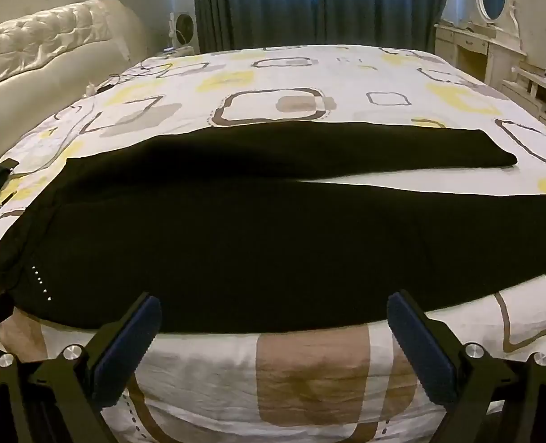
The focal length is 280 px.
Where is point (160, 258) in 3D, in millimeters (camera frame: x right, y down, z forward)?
(-111, 37, 258)

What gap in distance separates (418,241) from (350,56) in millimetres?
1146

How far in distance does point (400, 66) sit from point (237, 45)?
2.29m

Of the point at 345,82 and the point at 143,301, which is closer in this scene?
the point at 143,301

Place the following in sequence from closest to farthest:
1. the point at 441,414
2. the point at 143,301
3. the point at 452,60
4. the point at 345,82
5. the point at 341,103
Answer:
the point at 143,301, the point at 441,414, the point at 341,103, the point at 345,82, the point at 452,60

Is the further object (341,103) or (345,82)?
(345,82)

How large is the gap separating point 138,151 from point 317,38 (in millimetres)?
2905

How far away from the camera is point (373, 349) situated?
0.19 meters

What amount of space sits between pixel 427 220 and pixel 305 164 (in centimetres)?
17.1

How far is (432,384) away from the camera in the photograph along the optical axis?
66 mm

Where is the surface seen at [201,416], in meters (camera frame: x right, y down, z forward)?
(-0.065, 0.176, 0.198)

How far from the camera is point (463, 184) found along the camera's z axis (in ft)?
1.08

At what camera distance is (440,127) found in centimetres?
47.3

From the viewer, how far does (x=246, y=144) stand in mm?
372

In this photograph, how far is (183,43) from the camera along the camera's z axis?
220.4 cm

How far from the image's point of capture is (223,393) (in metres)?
0.19

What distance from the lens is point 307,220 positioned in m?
0.28

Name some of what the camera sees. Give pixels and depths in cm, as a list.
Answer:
- bed (310, 383): 18.6 cm
